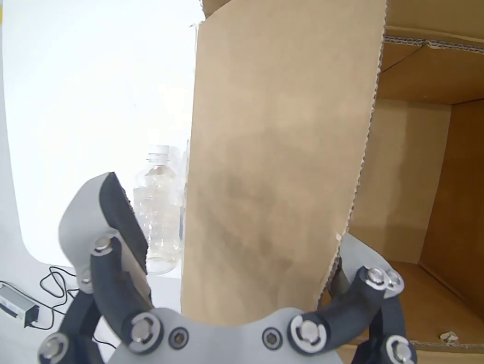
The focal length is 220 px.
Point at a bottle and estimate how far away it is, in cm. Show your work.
Pixel: (156, 208)
Opposite edges: (149, 153), (166, 272)
Size in the image = √((166 − 149)² + (272 − 153)²) = 120 px
Real size ≈ 19.8 cm
Depth = focal length × real size ÷ size in the image = 220 × 19.8 ÷ 120 = 36.3 cm
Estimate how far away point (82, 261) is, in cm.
7.8
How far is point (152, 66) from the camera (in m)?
0.316
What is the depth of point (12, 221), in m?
1.139
